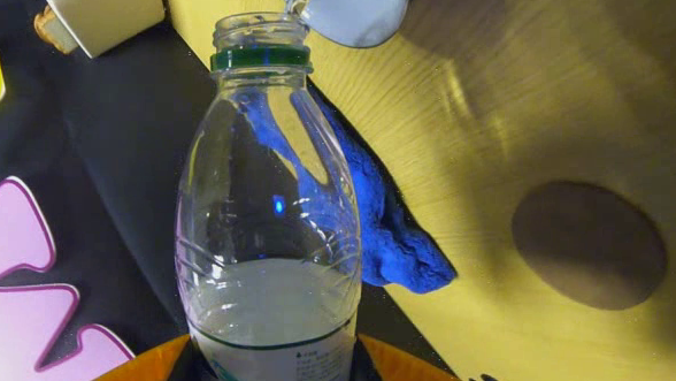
[request] between point (x=413, y=46) and point (x=353, y=289) which is further from camera
[reply] point (x=413, y=46)
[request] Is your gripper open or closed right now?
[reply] Open, around the bottle
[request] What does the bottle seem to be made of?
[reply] Clear plastic
[request] Depth estimate for the round brown coaster near (x=588, y=245), please. (in centimeters)
[reply] That's 17.3 cm.
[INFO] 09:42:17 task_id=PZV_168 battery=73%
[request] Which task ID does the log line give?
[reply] The task ID in the log line is PZV_168.
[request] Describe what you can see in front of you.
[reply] A clear plastic bottle with a green ring around its neck and no cap stands in the middle of the view, with a pale label on its lower part. Behind it are a crumpled blue item and a yellowish wood-grain surface with a dark brown oval on it, next to a black area. Pink shapes with darker edges are at the left, and a white object and a cream-coloured one are partly visible at the top.
